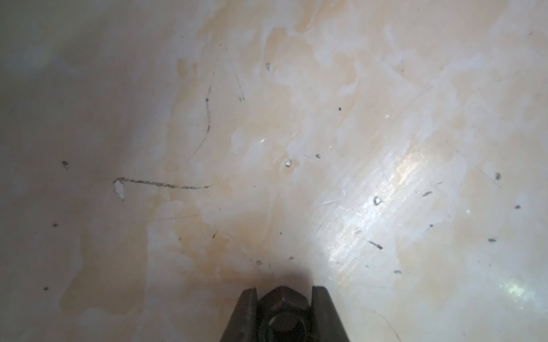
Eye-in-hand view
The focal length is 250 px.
How far away does the point at x=406, y=257 sit from the point where this was shot? Report lengths in centimetres. Don't use digits. -> ten centimetres
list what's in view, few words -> marbled cream surface, dark marks and specks, black gripper tip
Give me the range from the camera to the point at x=87, y=129. Report lengths in centimetres. Don't use digits. -> nine centimetres
So how far away from us is the point near x=281, y=327 in this picture? Report lengths in centimetres. Don't use digits. -> nine centimetres
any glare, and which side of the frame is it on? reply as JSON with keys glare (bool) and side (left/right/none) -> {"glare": true, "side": "right"}
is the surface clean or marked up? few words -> marked up, scratches and specks
